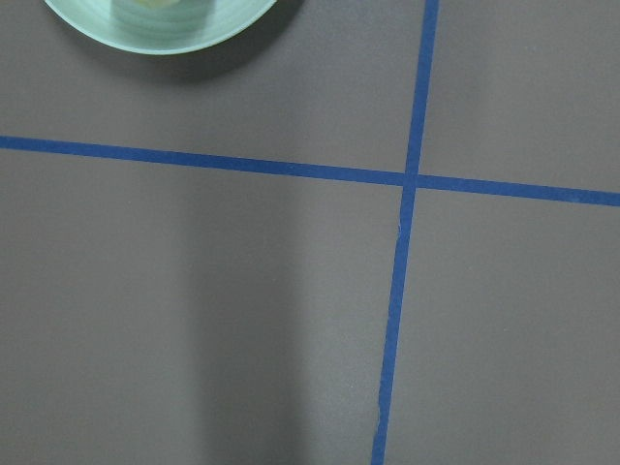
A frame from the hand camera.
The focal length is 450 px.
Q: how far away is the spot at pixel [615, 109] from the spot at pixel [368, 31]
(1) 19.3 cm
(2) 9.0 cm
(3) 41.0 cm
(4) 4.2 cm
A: (1) 19.3 cm
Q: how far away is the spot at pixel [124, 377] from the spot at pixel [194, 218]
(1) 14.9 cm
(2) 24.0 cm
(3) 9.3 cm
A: (1) 14.9 cm
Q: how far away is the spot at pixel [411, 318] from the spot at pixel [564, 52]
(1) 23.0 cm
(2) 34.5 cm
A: (1) 23.0 cm
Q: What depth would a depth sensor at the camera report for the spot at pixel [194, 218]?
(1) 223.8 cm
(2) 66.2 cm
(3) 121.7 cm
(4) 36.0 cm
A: (4) 36.0 cm
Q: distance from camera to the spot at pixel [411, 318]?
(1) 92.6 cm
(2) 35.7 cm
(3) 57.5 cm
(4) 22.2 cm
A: (2) 35.7 cm
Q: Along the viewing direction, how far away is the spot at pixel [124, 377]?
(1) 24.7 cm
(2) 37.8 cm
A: (2) 37.8 cm
